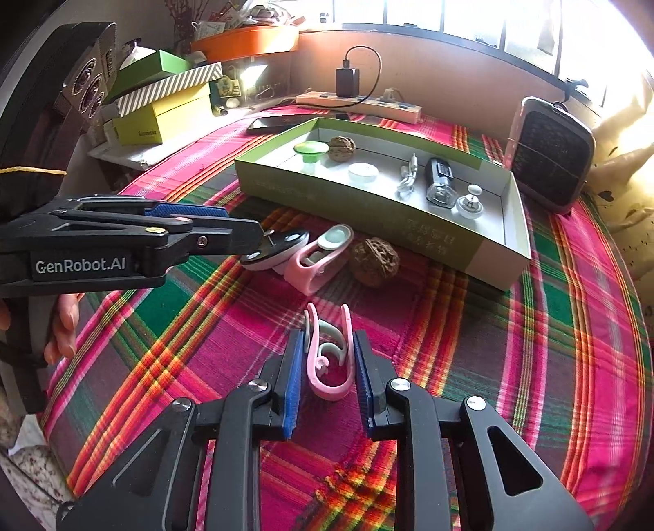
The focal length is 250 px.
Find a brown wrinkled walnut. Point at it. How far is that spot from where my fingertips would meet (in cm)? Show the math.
Where the fingertips would meet: at (327, 343), depth ≈ 12.9 cm
Brown wrinkled walnut: at (373, 259), depth ≈ 13.8 cm
Ahead = object depth - fingertip depth = 13.8 - 12.9 = 0.9 cm
Right of the fingertips ≈ 2.6 cm
Down from the fingertips ≈ -4.5 cm
Total distance = √(ahead² + right² + down²) = √(0.9² + 2.6² + (-4.5)²) = 5.3 cm
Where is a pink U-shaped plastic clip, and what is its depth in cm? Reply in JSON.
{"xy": [316, 362], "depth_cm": 10.7}
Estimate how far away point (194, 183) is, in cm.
24.5
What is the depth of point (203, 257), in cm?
17.1
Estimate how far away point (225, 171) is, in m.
0.257
